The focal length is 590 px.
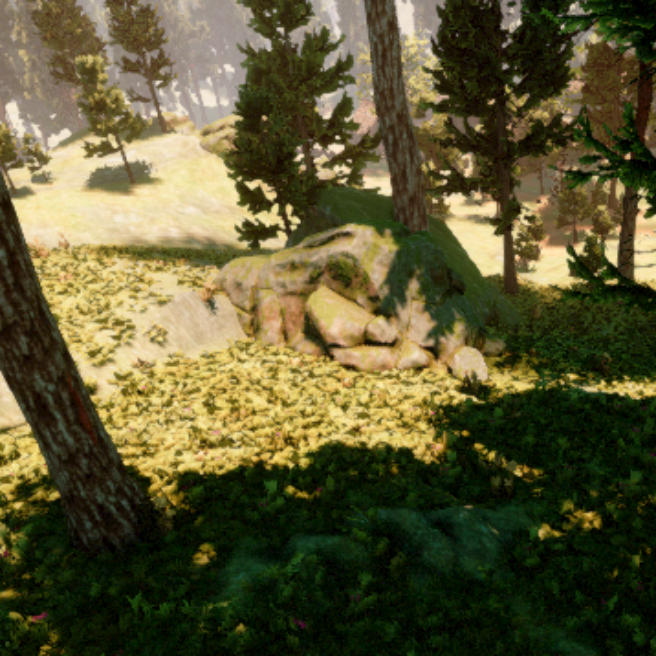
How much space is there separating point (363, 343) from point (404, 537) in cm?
898

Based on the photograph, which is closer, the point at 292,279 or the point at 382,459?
the point at 382,459

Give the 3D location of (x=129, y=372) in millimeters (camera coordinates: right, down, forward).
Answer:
(-4856, 1157, 14727)

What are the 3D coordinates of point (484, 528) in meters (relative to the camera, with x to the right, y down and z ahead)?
(2.24, 2.88, 8.05)

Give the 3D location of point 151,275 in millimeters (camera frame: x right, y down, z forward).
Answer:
(-6091, -1736, 21003)

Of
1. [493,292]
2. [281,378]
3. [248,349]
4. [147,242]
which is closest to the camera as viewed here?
[281,378]

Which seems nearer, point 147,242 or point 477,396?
point 477,396

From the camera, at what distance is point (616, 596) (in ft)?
21.2

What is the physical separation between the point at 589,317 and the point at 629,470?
20.5 meters

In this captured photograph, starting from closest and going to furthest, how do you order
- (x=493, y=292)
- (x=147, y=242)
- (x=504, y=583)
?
1. (x=504, y=583)
2. (x=493, y=292)
3. (x=147, y=242)

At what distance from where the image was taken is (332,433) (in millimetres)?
11775

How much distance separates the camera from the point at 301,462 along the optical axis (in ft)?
33.4

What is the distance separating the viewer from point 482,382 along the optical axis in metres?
15.7

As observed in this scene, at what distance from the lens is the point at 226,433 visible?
447 inches

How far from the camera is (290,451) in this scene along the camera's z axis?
10655 mm

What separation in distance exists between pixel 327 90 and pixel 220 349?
23.7 m

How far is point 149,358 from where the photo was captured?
15.7 metres

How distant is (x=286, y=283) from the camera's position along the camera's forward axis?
1861 centimetres

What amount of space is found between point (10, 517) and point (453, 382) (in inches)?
411

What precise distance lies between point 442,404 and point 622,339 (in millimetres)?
12635

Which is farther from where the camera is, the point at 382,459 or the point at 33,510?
the point at 382,459

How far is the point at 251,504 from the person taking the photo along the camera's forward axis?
29.2 feet

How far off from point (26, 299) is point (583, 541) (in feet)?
26.0
